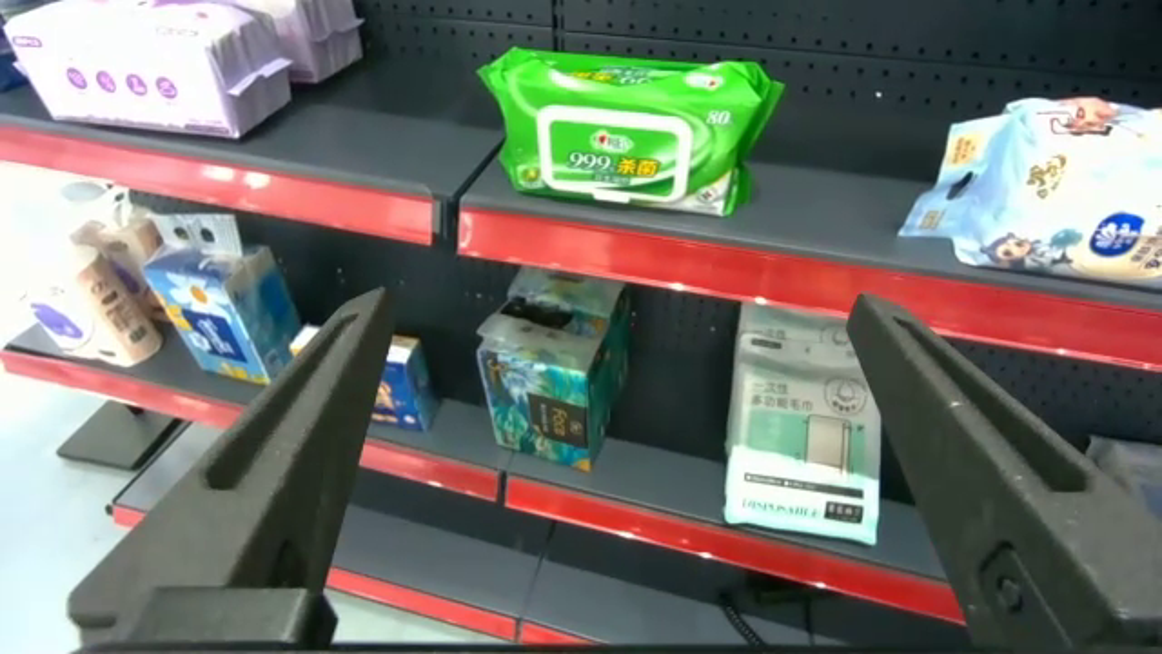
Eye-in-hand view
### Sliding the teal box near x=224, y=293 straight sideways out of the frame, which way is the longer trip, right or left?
right

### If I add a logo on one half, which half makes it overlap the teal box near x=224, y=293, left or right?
left

